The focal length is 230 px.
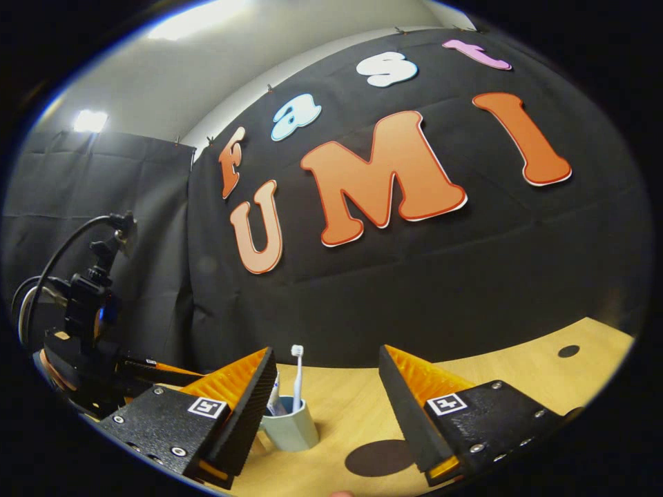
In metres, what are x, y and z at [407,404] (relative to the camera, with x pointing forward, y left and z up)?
(0.074, -0.036, -0.081)

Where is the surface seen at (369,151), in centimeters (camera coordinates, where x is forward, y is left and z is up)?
(48.3, -9.3, 26.3)

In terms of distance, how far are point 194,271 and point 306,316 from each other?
2.084 ft

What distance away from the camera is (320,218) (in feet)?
1.876

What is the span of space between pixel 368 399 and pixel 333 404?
6.9cm

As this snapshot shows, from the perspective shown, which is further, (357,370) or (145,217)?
(145,217)

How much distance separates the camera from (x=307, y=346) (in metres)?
0.605

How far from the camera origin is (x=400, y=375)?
0.324 feet

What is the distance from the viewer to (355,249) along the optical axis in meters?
0.518

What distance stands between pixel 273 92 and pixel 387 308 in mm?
1062

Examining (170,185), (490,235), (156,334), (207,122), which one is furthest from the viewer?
(207,122)

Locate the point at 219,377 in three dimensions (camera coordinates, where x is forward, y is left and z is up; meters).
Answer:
(0.090, 0.060, -0.078)

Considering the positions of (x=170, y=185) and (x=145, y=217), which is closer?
(x=145, y=217)

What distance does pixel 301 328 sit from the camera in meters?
0.619

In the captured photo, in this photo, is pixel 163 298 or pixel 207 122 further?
pixel 207 122

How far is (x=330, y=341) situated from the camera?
0.560 metres

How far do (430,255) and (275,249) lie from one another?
45.0 centimetres

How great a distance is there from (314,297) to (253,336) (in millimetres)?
368

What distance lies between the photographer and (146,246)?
2.477 ft

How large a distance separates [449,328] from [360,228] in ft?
1.064

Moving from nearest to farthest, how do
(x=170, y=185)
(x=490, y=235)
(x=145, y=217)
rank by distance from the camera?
(x=490, y=235) → (x=145, y=217) → (x=170, y=185)

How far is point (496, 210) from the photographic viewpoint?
34.3 centimetres

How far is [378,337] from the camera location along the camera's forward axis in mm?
488
